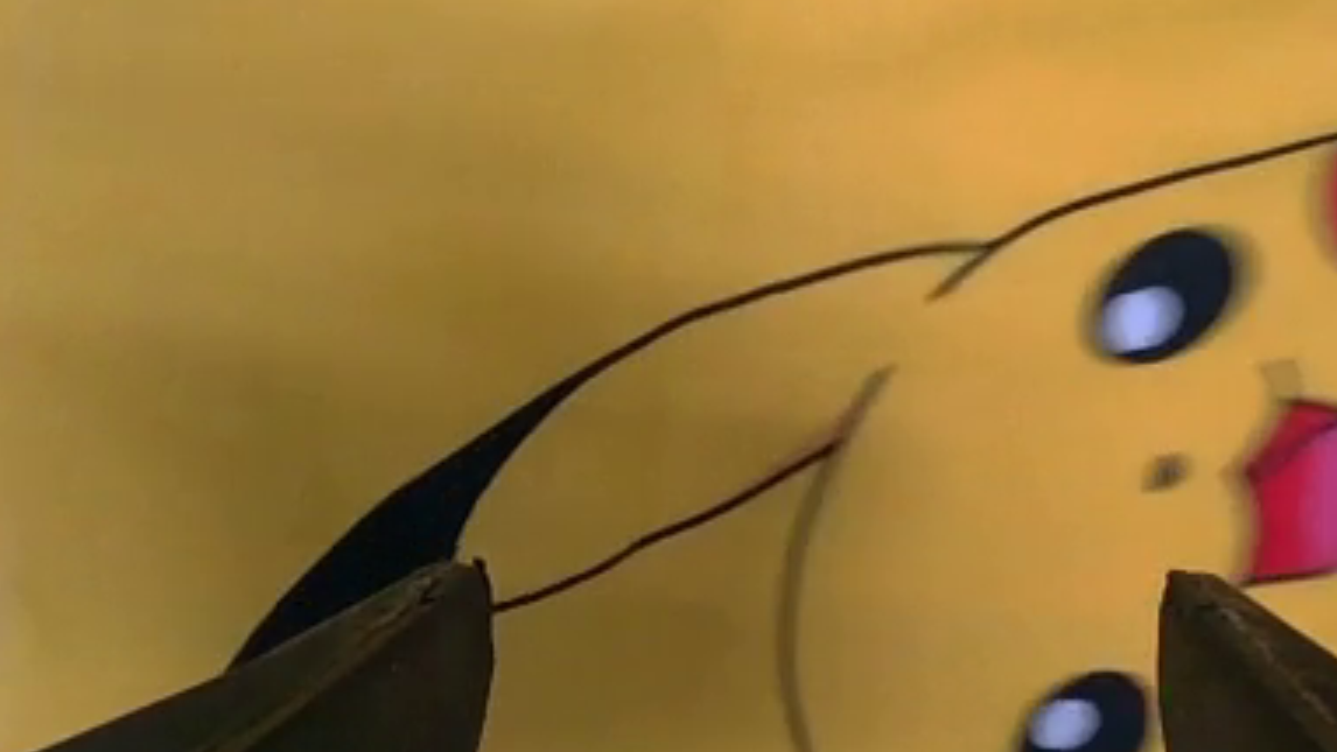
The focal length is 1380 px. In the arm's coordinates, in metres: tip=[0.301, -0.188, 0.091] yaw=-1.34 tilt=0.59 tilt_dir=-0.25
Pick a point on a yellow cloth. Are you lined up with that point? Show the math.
Yellow cloth: pixel (327, 12)
Going straight down, the gripper lands at: (696, 390)
Error right in the picture: about -0.047 m
Error up in the picture: about 0.058 m
Picture right, in the arm's axes = (cos(yaw), sin(yaw)) = (cos(-1.34), sin(-1.34)) = (0.229, -0.973)
Picture up, in the arm's axes = (-sin(yaw), cos(yaw)) = (0.973, 0.229)
Move = error right * picture right + error up * picture up = -0.047 * (0.229, -0.973) + 0.058 * (0.973, 0.229) = (0.046, 0.059) m
Target = tip + move = (0.301, -0.188) + (0.046, 0.059) = (0.347, -0.129) m
Distance to move = sqrt(0.046^2 + 0.059^2) = 0.075 m
Lined up (within 0.02 m)? 0.075 >= 0.02, so no
